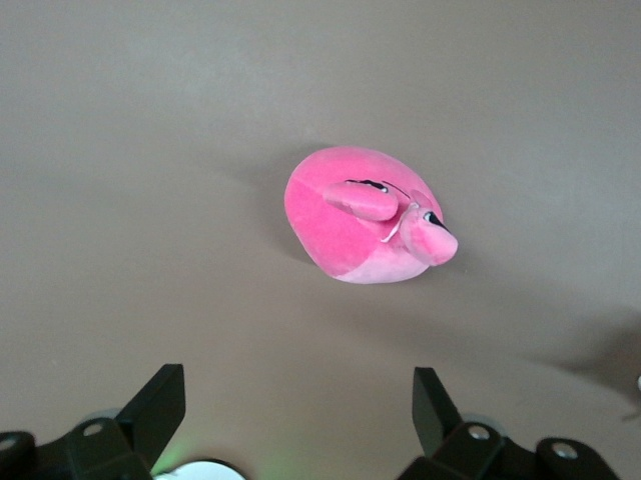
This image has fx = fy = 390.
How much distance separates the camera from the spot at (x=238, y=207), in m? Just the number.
0.506

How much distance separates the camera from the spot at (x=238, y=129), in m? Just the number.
0.486

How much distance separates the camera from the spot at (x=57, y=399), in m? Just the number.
0.578

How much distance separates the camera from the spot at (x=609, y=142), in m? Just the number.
0.472

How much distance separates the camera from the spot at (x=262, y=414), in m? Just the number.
0.568

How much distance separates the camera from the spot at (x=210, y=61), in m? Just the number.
0.470

